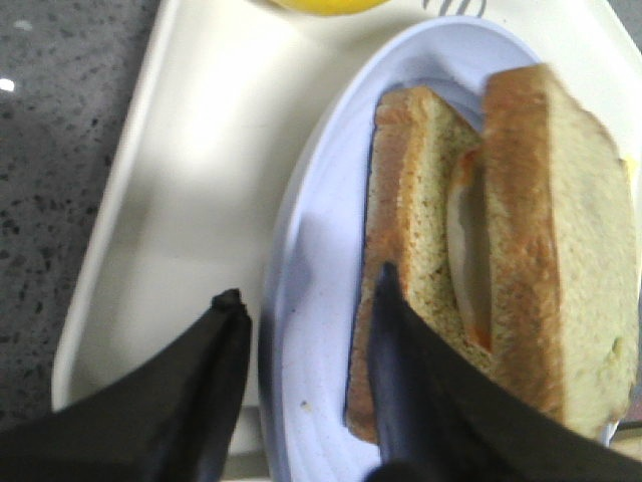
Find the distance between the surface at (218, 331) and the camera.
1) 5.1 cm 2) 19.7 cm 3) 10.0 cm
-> 3)
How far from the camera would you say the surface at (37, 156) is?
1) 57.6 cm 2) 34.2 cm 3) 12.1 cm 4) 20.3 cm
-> 3)
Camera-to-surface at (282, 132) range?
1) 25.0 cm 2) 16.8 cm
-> 2)
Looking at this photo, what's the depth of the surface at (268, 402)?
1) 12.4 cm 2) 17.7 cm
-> 1)
